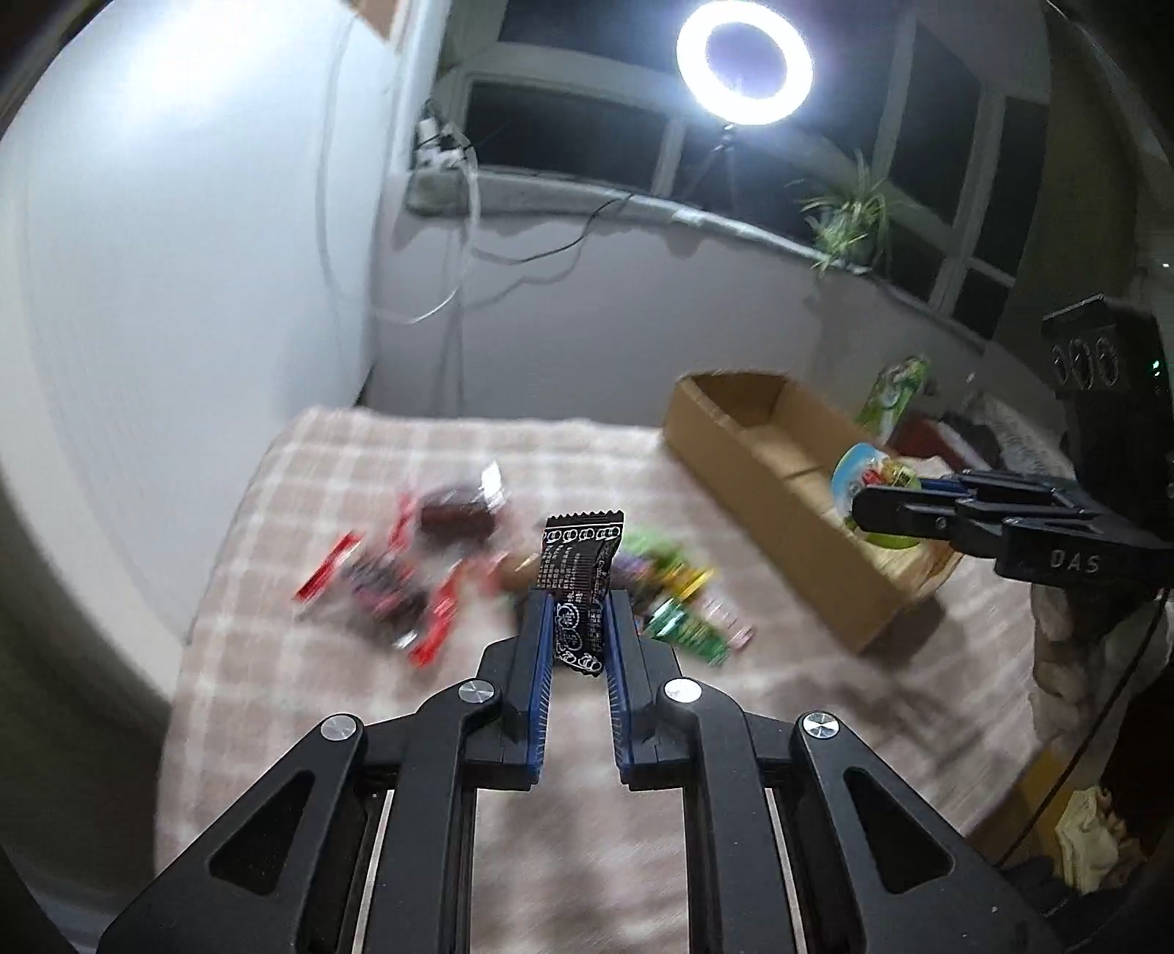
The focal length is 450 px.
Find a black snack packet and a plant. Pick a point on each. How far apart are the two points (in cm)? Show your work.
Black snack packet: pixel (580, 564), depth ≈ 12.9 cm
Plant: pixel (852, 213), depth ≈ 64.1 cm
Offset in the image plane ≈ 77.6 cm
Depth offset = 64.1 - 12.9 = 51.2 cm
Straight-line distance = √(offset in the image plane² + depth offset²) = √(77.6² + 51.2²) = 93.0 cm
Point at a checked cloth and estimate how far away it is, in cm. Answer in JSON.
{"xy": [367, 456], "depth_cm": 30.8}
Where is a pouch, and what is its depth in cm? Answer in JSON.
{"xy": [861, 463], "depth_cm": 16.3}
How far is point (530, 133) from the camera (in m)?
1.09
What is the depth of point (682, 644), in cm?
23.8
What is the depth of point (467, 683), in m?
0.08
